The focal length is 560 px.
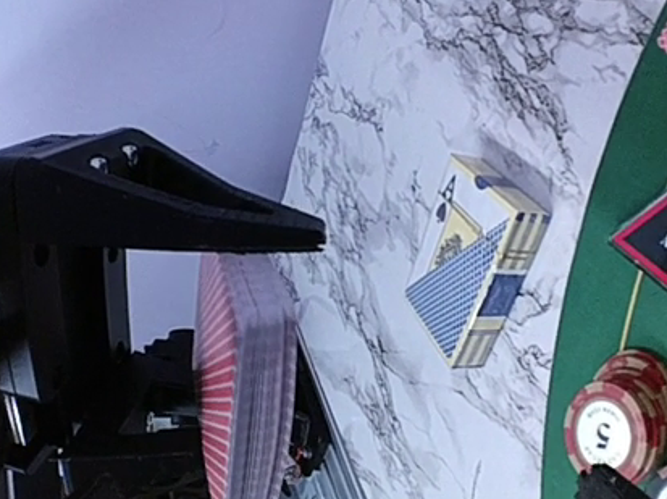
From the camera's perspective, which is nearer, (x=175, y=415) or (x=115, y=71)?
(x=175, y=415)

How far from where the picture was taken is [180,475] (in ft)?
0.53

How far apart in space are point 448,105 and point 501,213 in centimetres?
10.7

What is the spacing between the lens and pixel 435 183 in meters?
0.33

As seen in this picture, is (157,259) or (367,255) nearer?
(367,255)

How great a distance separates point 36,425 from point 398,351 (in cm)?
24.9

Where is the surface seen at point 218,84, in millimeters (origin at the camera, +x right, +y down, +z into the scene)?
(-124, -177, 574)

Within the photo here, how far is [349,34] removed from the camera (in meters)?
0.47

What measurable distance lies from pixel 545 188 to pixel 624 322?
76mm

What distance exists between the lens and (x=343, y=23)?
1.586 feet

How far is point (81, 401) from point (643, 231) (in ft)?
0.66

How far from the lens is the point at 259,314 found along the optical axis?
108 mm

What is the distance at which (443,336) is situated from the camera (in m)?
0.28

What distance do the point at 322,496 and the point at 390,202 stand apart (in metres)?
0.28

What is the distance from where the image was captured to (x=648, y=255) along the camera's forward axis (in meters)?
0.17

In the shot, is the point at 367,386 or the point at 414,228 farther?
the point at 367,386

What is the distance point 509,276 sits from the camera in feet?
0.82

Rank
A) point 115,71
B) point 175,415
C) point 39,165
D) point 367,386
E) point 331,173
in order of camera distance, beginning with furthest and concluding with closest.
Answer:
point 115,71 > point 331,173 > point 367,386 > point 175,415 > point 39,165

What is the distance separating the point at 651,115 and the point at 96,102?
53.4 centimetres

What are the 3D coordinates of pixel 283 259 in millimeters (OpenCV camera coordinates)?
(-55, 11, 610)

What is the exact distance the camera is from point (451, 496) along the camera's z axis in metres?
0.29

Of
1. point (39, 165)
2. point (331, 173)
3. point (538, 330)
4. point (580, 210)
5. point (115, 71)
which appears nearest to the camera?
point (39, 165)

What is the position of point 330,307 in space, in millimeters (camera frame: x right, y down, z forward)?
(-3, 50, 480)
